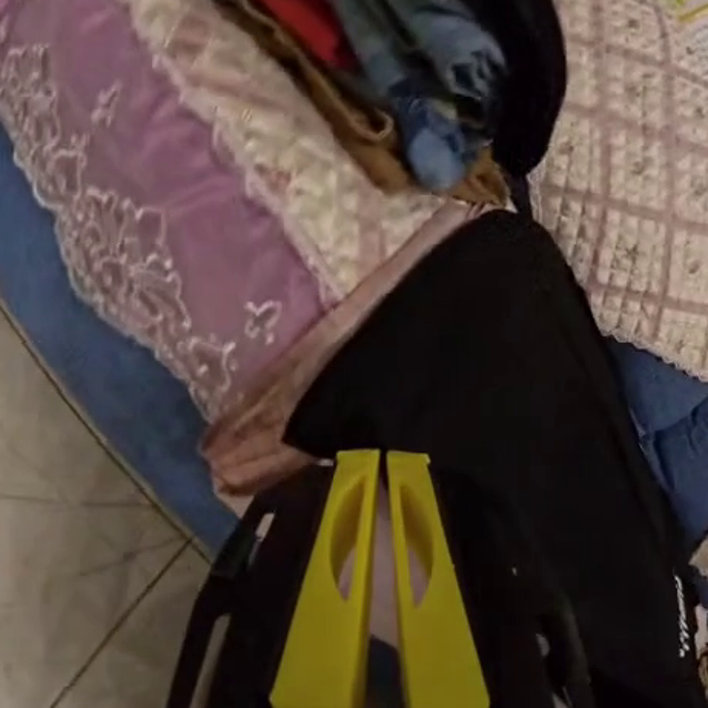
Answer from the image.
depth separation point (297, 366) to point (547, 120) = 139 mm
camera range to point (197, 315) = 357 mm
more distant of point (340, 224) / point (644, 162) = point (644, 162)
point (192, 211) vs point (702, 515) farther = point (702, 515)
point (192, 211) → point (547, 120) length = 412 mm
